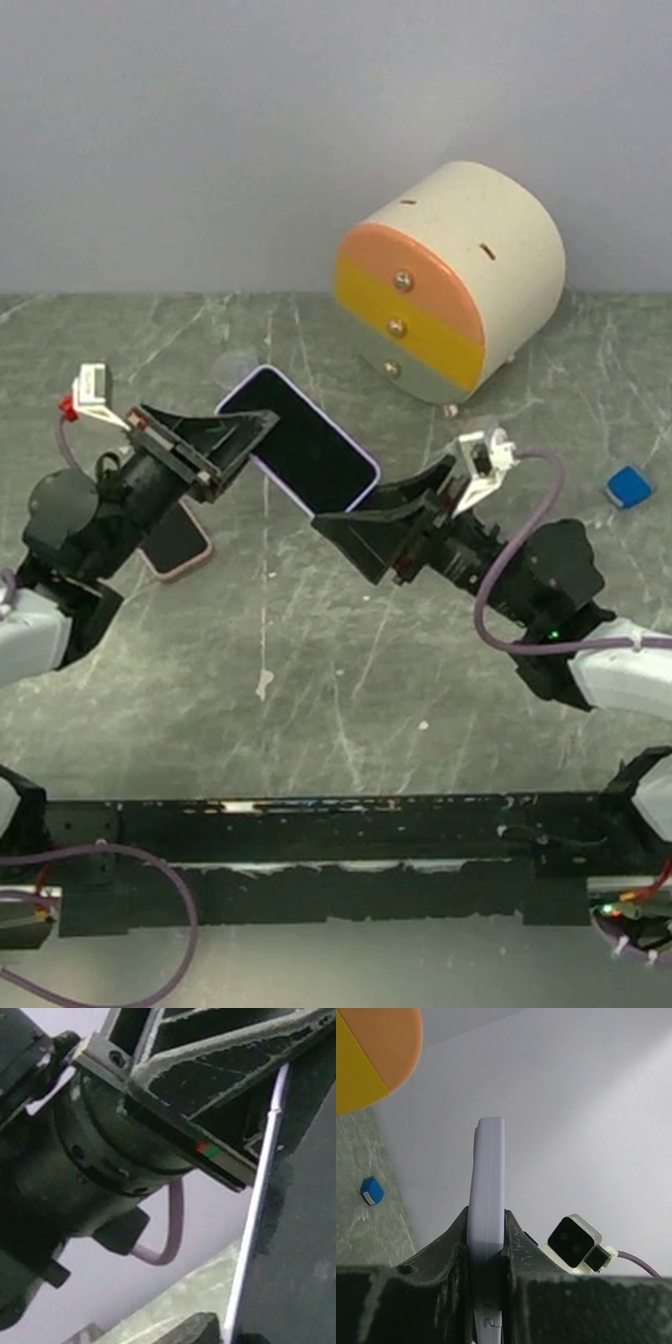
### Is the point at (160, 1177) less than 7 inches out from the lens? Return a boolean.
False

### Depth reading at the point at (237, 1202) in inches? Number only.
30.1

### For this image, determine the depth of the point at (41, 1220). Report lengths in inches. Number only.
12.5

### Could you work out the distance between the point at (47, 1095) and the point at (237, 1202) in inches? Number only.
18.9

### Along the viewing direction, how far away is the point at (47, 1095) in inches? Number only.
11.9

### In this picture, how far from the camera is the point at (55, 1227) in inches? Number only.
12.6

